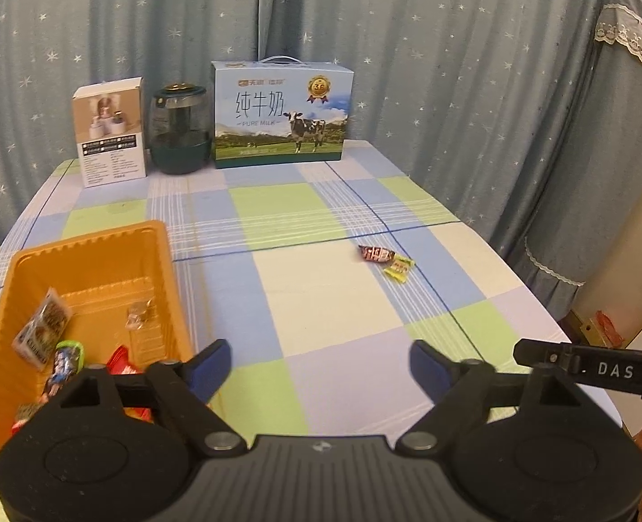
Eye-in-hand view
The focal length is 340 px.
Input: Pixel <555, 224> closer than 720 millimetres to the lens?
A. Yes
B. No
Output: B.
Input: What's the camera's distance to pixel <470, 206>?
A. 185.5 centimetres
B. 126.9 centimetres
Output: B.
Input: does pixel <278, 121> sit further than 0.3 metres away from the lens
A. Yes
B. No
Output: A.
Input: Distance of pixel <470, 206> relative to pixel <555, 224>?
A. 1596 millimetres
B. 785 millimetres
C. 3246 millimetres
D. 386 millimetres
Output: D.
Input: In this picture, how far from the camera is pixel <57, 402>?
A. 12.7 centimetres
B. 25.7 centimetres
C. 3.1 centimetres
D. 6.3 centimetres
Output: D.
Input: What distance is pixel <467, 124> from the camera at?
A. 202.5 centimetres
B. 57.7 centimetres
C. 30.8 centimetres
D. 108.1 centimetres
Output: D.
